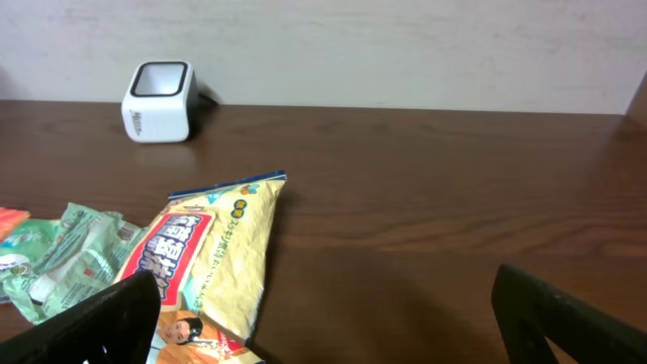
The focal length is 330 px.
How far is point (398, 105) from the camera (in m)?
0.59
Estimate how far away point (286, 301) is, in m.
0.26
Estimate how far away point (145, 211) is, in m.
0.35
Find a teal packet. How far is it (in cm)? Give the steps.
Location: (75, 271)
Edge pixels: (26, 318), (116, 213)
Span in pixels = √((116 − 26)² + (318 − 213)²) = 138 px
Physical span ≈ 10.3 cm
Depth = focal length × physical span / span in pixels = 330 × 10.3 / 138 = 24.6 cm
